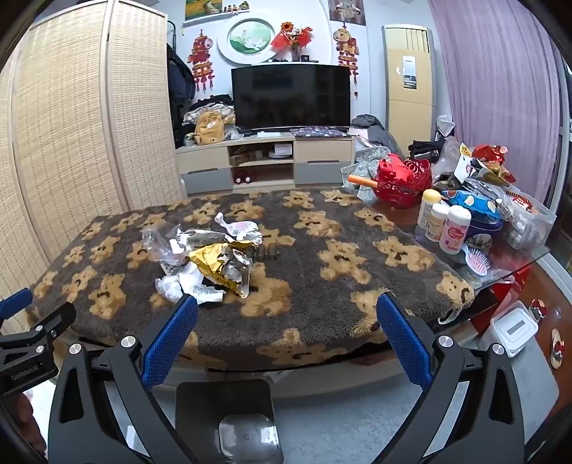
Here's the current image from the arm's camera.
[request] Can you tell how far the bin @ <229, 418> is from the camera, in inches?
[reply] around 15.0 inches
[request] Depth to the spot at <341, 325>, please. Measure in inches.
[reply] around 11.3 inches
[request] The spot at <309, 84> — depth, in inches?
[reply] around 65.1 inches
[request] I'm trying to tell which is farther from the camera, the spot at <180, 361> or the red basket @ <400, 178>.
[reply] the red basket @ <400, 178>
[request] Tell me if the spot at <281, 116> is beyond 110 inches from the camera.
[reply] no
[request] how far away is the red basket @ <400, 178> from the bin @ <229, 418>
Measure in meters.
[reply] around 0.794 meters
